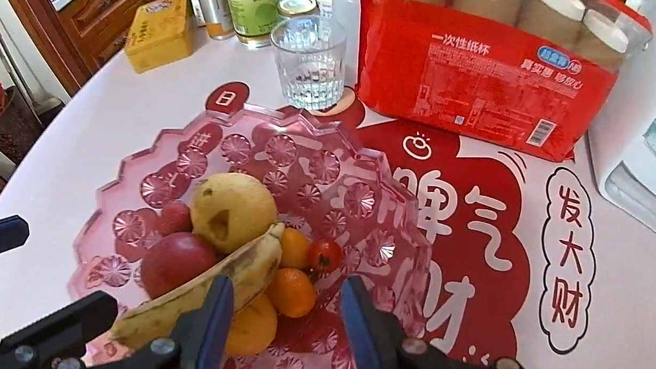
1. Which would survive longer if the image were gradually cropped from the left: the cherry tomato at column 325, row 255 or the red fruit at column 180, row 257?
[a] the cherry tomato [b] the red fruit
a
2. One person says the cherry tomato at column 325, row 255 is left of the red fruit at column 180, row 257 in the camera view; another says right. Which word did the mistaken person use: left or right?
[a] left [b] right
a
